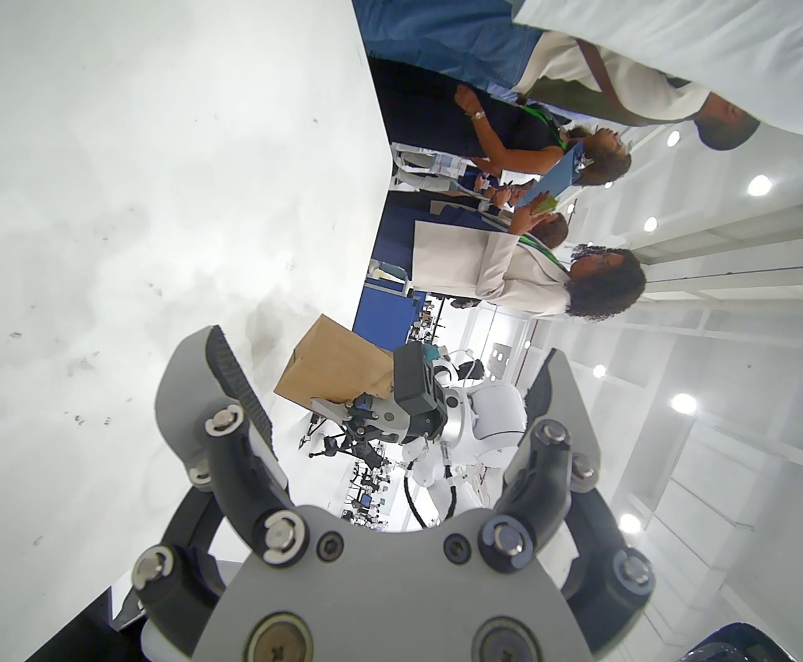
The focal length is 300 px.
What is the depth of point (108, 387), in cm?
18.1
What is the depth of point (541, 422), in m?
0.09
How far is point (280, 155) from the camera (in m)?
0.29
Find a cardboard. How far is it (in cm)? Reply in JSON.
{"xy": [333, 364], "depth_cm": 34.4}
